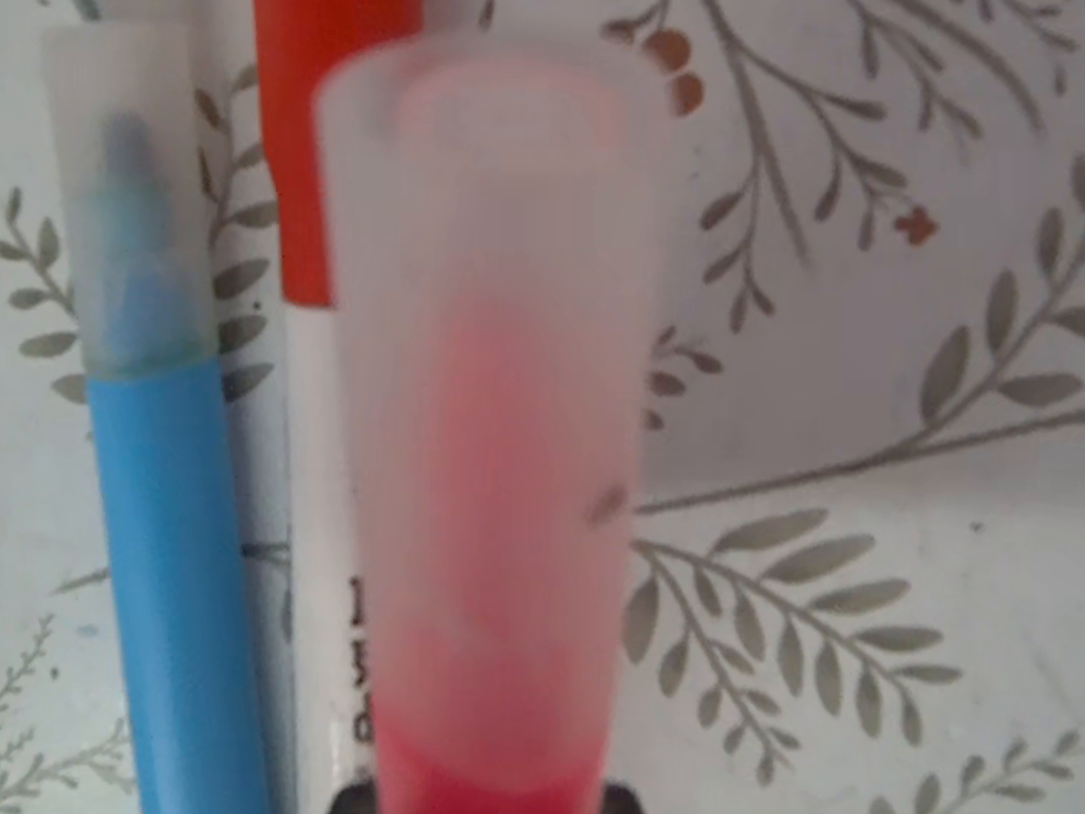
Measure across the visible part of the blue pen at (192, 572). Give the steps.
Real span ~ 1.5 cm
Edge pixels: (110, 583), (241, 566)
Span in the image = sqrt((241 - 110)**2 + (583 - 566)**2) = 132 px
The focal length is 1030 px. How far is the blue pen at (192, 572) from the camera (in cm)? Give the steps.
Depth = focal length * real span / span in the image = 1030 * 1.5 / 132 = 11.7 cm
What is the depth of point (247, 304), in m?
0.12
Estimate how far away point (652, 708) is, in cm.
12.5
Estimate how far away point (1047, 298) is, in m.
0.11
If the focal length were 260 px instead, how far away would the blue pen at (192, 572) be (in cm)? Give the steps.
Depth = focal length * real span / span in the image = 260 * 1.5 / 132 = 3.0 cm
